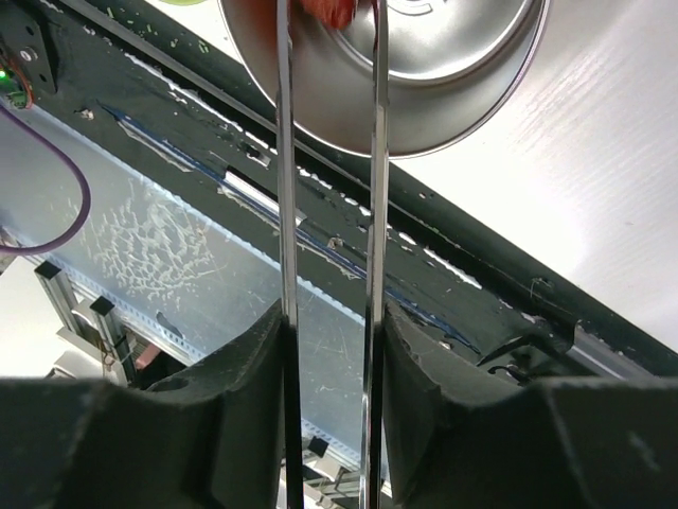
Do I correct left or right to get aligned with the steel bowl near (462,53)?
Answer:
Pretty sure it's right.
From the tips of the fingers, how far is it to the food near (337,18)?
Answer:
125 mm away.
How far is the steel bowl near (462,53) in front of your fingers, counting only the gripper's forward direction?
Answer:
Still 101 mm.
